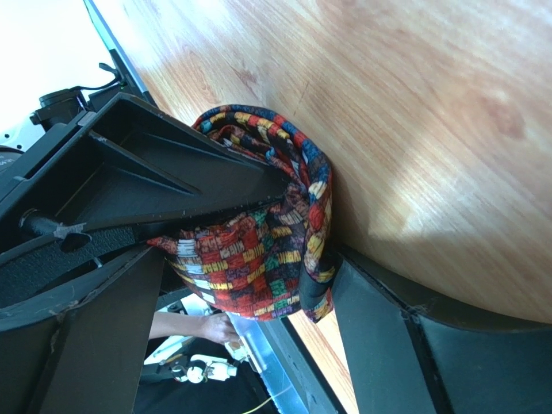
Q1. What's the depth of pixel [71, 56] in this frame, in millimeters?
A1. 742 millimeters.

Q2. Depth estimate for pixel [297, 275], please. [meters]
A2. 0.143 meters.

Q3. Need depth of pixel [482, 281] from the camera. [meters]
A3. 0.089 meters.

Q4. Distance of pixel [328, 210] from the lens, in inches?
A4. 4.9 inches.

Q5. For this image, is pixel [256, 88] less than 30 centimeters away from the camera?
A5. Yes.

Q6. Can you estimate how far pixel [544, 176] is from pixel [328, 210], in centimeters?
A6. 6.7 centimeters.

